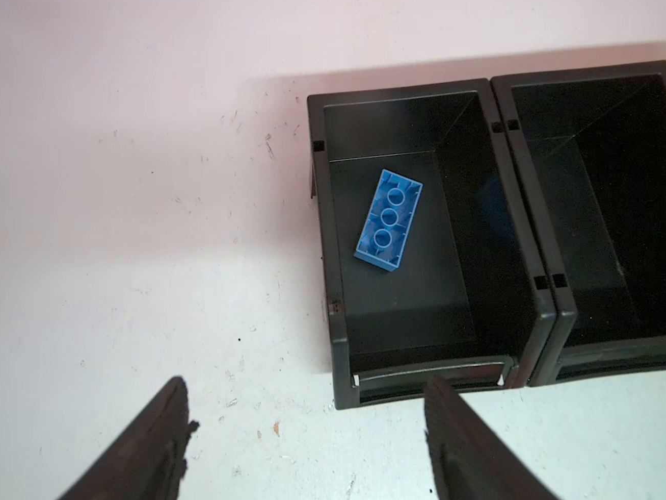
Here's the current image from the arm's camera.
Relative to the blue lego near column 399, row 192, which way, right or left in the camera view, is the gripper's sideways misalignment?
left
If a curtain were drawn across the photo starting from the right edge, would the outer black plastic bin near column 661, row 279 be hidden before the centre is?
yes
